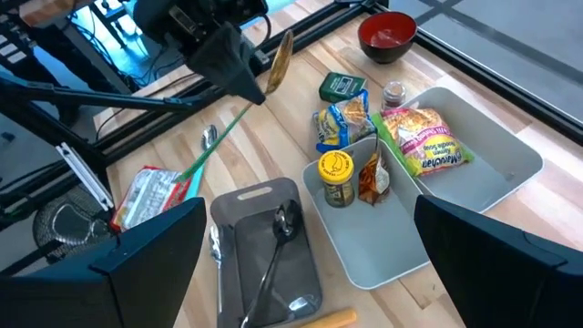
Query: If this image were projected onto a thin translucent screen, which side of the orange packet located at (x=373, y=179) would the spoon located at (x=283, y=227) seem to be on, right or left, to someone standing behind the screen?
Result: Right.
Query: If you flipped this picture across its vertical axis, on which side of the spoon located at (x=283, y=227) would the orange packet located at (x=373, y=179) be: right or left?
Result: Left.
